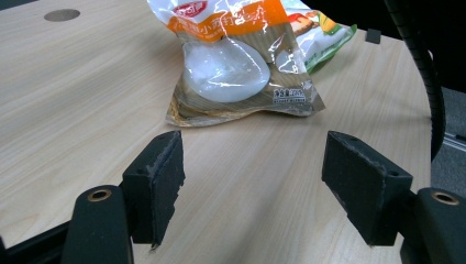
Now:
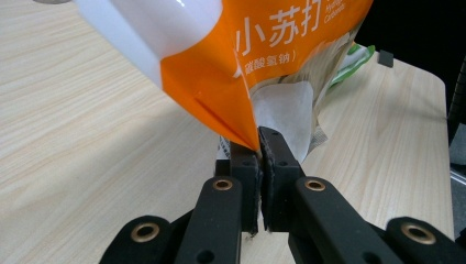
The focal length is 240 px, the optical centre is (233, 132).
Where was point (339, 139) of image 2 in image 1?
[325, 111]
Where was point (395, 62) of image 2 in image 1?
[382, 38]
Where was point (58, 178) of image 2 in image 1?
[84, 161]
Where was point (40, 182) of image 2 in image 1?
[70, 164]
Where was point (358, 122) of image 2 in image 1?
[344, 96]
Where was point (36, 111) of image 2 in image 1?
[61, 111]
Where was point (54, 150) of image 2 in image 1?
[78, 139]
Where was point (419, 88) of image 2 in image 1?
[406, 60]
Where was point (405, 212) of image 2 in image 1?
hidden
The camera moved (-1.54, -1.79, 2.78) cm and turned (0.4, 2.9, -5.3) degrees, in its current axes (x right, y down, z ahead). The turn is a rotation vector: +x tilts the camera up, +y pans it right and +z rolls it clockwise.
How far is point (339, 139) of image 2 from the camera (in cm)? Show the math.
Same point in image 1: (325, 111)
Lens distortion: small
Corrected for the turn = (325, 111) rotated by (-0.4, -2.9, 5.3) degrees = (313, 121)
Parallax in x = 313 - 339 = -26 px
Pixels from centre = 313 - 233 = 80 px
Depth = (focal length × move right - pixels from centre × move ahead) / parallax = (240 × (-1.54) - 80 × 2.78) / (-26) = (-369.6 - 222.4) / (-26) = -592 / (-26) = 22.8 cm
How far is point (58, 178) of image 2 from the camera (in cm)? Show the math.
Same point in image 1: (84, 161)
Lens distortion: small
Corrected for the turn = (84, 161) rotated by (-0.4, -2.9, 5.3) degrees = (64, 149)
Parallax in y = 149 - 178 = -29 px
Pixels from centre = 149 - 132 = 17 px
Depth = (focal length × move down - pixels from centre × move ahead) / parallax = (240 × (-1.79) - 17 × 2.78) / (-29) = (-429.6 - 47.26) / (-29) = -476.86 / (-29) = 16.4 cm
